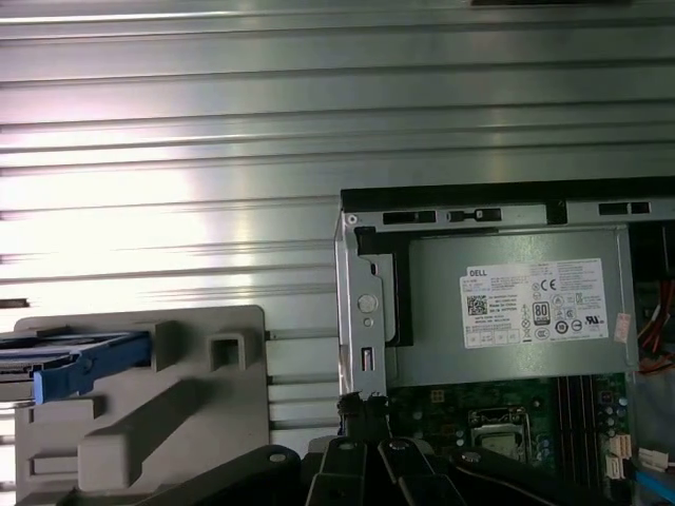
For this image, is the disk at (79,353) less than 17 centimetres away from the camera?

no

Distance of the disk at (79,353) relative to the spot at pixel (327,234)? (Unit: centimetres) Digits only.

21.0

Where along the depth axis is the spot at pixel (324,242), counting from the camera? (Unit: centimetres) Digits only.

37.4

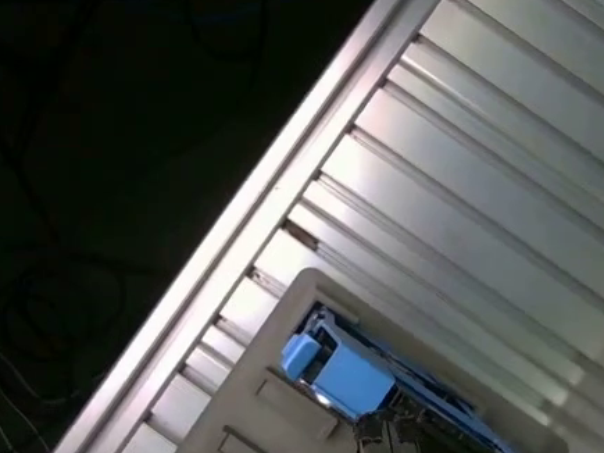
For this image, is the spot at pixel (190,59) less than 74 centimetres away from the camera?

no

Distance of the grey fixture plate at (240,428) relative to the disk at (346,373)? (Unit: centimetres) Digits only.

17.5

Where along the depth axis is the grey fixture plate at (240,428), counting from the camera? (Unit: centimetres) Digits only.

36.0

